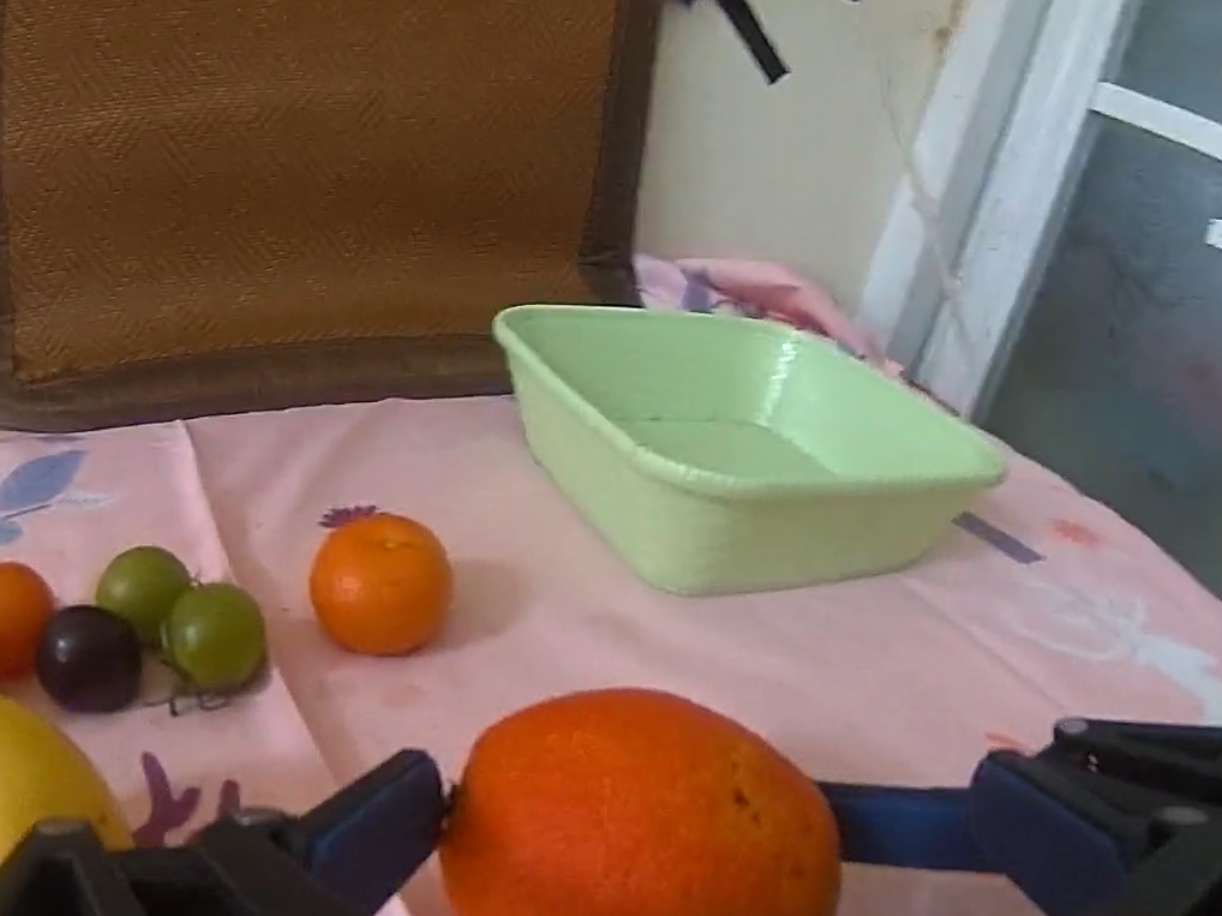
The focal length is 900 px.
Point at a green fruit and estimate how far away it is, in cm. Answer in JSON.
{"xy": [142, 581], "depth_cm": 19.8}
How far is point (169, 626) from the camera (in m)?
0.191
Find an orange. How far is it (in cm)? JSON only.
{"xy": [382, 570], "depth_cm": 22.6}
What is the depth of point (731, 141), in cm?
54.4
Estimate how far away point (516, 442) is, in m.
0.375
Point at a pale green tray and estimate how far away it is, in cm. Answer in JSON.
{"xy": [768, 484], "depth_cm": 26.7}
